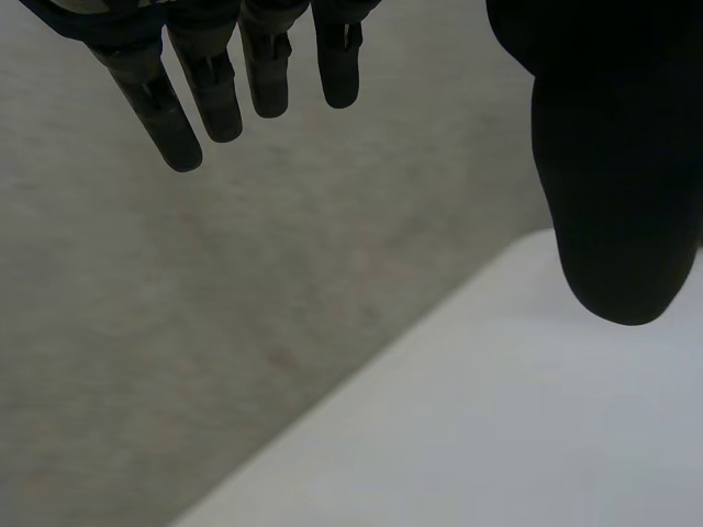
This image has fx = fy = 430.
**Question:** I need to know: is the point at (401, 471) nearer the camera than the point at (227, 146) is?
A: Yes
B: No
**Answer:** A

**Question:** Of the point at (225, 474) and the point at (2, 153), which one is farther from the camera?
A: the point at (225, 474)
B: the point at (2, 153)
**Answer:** A

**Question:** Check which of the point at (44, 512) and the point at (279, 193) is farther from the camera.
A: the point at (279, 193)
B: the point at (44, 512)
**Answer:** A

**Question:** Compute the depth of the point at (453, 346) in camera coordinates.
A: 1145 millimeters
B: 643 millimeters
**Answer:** B

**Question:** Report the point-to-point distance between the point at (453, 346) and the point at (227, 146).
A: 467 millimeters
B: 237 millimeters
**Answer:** A

